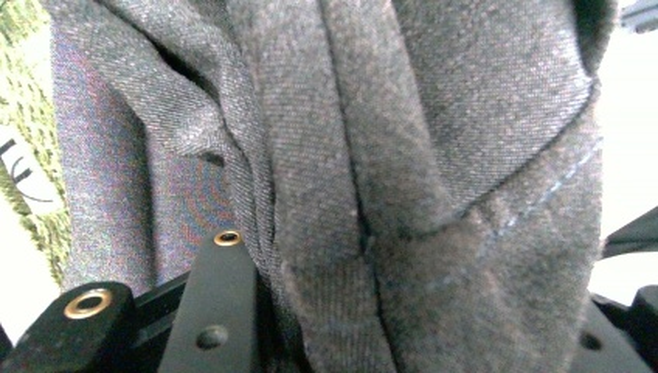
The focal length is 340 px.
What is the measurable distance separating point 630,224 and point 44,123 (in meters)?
0.59

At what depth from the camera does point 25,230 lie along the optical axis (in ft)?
0.72

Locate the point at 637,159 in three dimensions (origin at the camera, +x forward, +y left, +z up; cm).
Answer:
(33.1, -30.7, 2.6)

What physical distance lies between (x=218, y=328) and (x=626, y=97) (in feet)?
1.41

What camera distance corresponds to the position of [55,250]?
0.753 ft

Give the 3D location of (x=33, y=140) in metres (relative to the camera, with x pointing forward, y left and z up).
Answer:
(0.274, 0.242, 0.037)

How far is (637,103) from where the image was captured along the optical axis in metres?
0.33

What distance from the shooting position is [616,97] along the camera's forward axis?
330mm

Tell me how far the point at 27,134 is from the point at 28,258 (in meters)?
0.12

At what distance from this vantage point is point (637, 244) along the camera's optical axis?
0.37 meters

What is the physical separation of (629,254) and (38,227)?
55.7cm

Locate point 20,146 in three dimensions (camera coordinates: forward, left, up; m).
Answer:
(0.262, 0.241, 0.031)

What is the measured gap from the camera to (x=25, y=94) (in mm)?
293

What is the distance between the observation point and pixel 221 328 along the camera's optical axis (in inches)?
2.31

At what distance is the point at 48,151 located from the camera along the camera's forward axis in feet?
0.93

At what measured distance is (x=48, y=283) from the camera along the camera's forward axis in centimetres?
22.0
